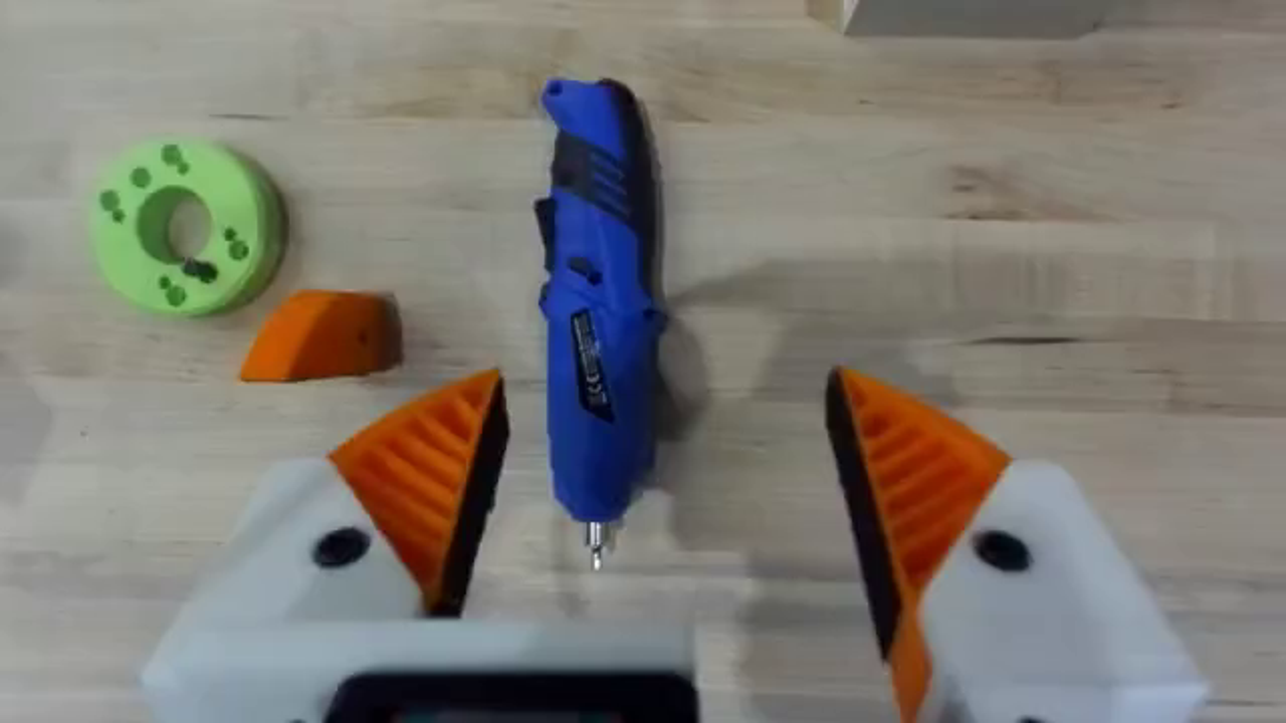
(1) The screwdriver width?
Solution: roughly 5.5 centimetres
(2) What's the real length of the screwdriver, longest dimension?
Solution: I'd put the screwdriver at 20.1 centimetres.
